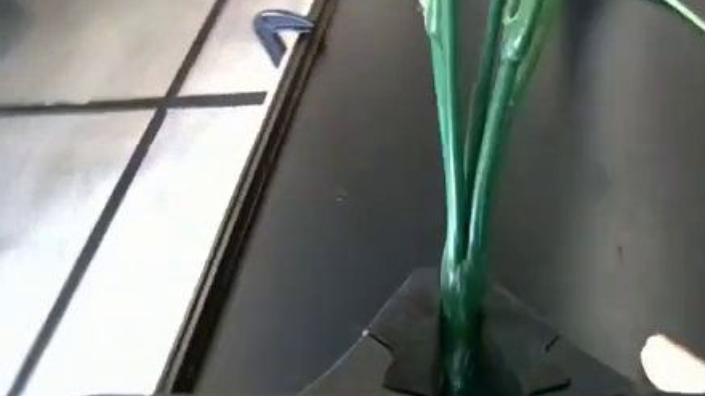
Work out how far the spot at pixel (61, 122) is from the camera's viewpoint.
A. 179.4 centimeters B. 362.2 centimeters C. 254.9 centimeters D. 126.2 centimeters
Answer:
C.
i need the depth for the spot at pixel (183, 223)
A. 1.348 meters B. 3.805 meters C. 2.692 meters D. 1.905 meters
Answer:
D.
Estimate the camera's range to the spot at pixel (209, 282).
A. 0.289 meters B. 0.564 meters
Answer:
B.
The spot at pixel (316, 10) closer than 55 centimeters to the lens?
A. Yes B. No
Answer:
B.
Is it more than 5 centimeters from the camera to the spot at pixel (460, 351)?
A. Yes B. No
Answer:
A.
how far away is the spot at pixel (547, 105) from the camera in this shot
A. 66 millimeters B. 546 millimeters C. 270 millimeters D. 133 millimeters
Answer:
B.
